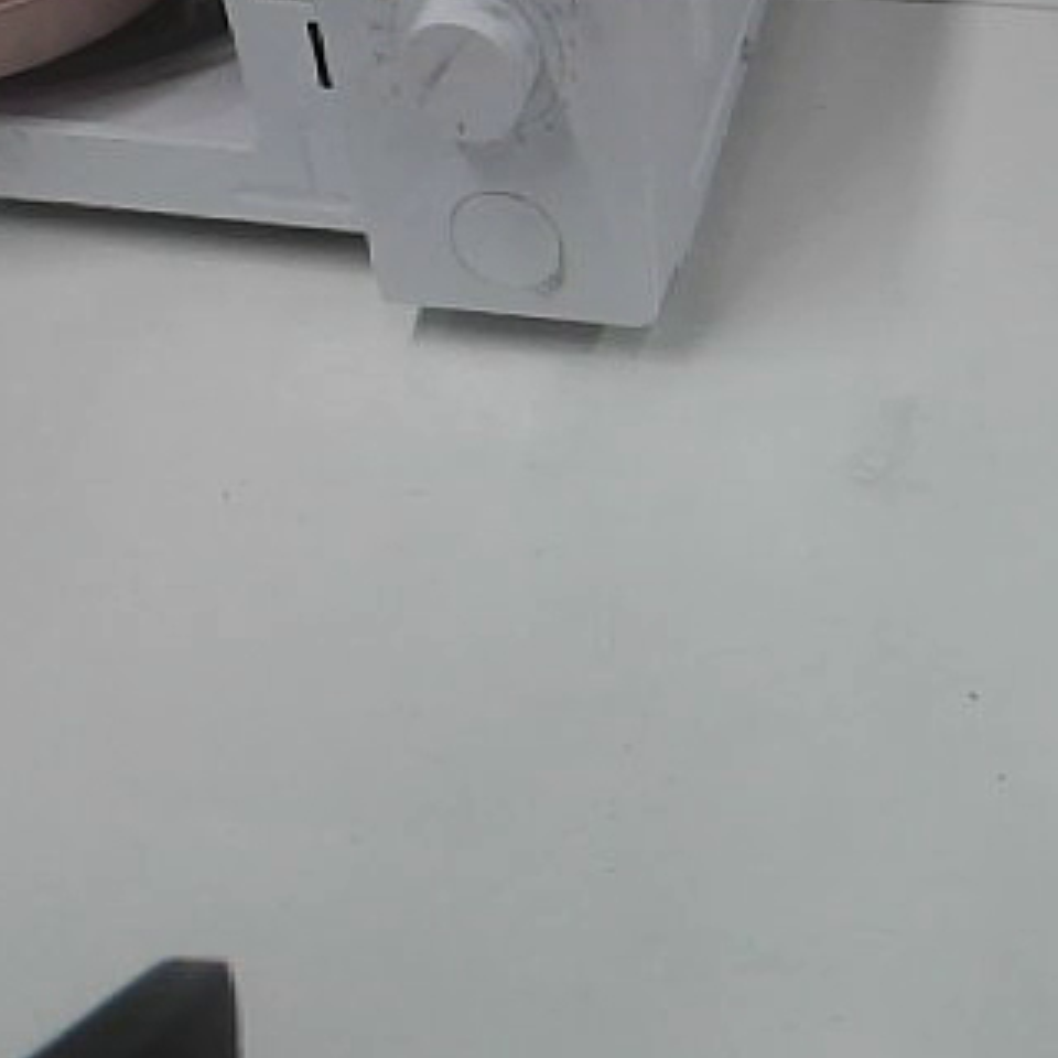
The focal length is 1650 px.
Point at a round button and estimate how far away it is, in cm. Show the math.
Pixel: (474, 57)
Endpoints: (433, 113), (512, 8)
Apparent size = sqrt((512 - 433)^2 + (113 - 8)^2) = 131 px
Physical size: about 3.5 cm
Distance = focal length * physical size / apparent size = 1650 * 3.5 / 131 = 44.1 cm
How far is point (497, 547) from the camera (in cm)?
48.5
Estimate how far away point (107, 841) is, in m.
0.422
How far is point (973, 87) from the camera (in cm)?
62.9
